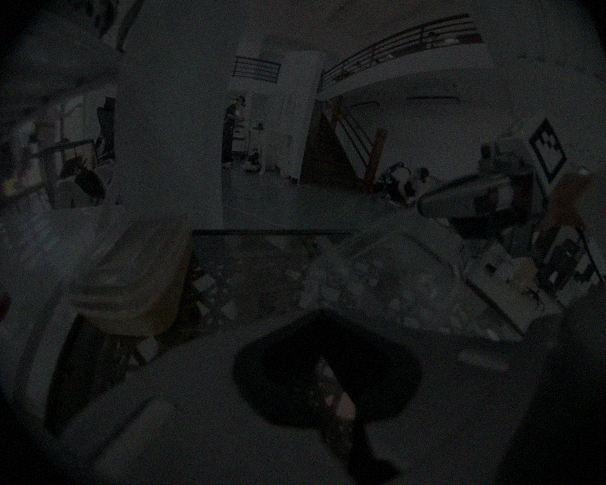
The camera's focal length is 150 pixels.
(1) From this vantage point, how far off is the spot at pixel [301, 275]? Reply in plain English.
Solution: Approximately 22.7 centimetres.
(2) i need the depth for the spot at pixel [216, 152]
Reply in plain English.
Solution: Roughly 37.4 centimetres from the viewpoint.
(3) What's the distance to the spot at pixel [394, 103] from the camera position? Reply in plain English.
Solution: About 292.8 centimetres.
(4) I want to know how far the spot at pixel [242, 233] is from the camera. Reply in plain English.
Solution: Estimated at 27.3 centimetres.
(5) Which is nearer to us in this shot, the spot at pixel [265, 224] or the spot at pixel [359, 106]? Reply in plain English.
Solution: The nearer one is the spot at pixel [265, 224].
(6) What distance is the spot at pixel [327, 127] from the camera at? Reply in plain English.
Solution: Approximately 376.5 centimetres.
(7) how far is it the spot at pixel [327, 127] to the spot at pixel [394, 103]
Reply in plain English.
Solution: Straight line: 204.7 centimetres.
